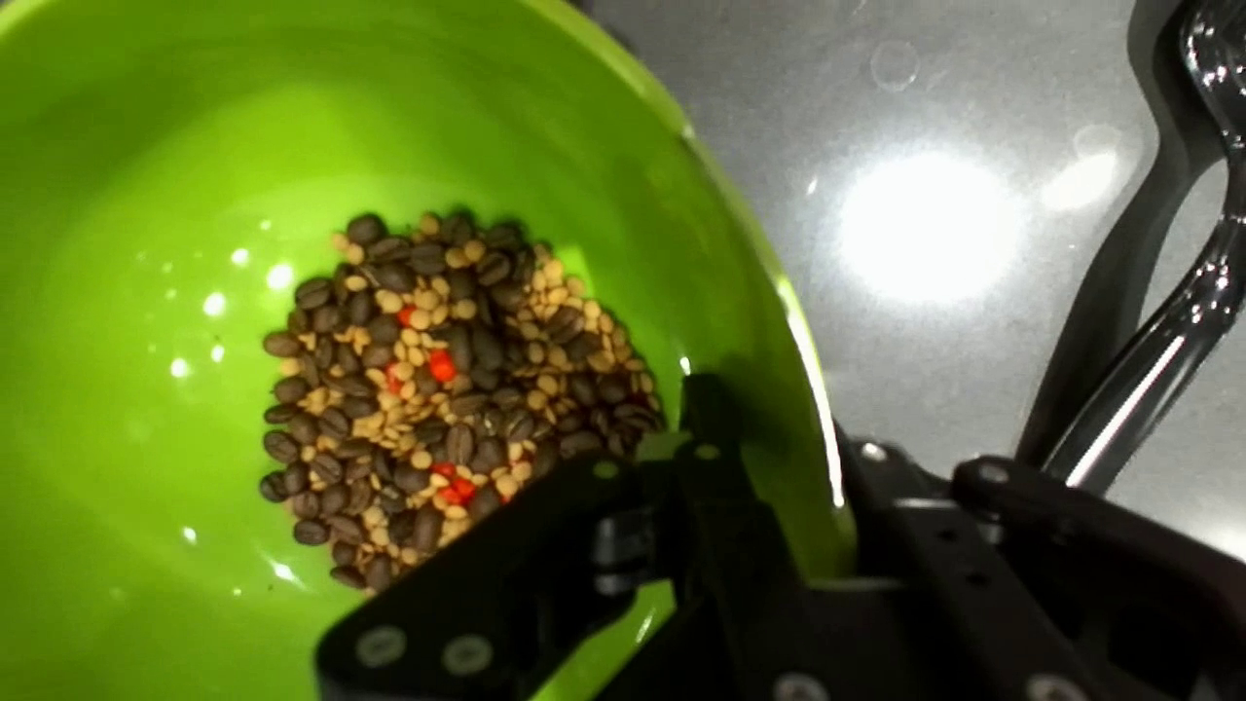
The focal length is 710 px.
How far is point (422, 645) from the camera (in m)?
0.082
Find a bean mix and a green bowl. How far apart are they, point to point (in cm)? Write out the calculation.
Bean mix: at (449, 409), depth ≈ 19.6 cm
Green bowl: at (146, 437), depth ≈ 18.4 cm
Gap across the image ≈ 7.5 cm
Depth gap = 19.6 − 18.4 = 1.2 cm
Straight-line distance = √(gap across the image² + depth gap²) = √(7.5² + 1.2²) = 7.6 cm
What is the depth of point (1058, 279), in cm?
20.0
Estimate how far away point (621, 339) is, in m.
0.191
